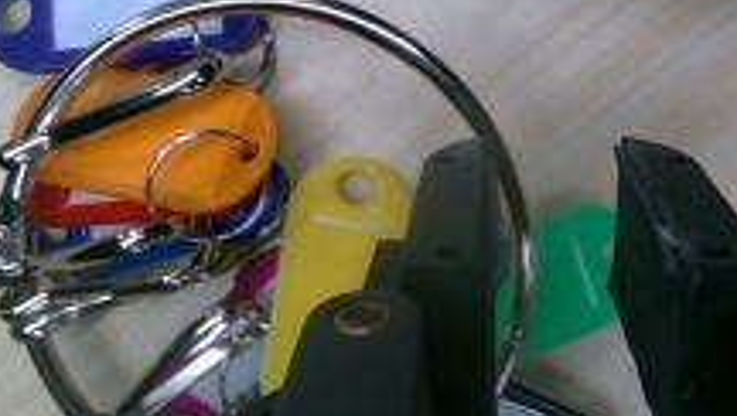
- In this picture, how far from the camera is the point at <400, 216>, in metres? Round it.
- about 0.13 metres
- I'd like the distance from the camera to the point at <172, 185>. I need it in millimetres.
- about 117 millimetres
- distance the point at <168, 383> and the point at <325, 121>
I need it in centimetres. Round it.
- about 5 centimetres
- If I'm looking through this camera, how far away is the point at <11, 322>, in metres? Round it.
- about 0.13 metres
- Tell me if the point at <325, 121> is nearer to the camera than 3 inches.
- no
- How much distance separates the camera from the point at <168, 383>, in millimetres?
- about 137 millimetres
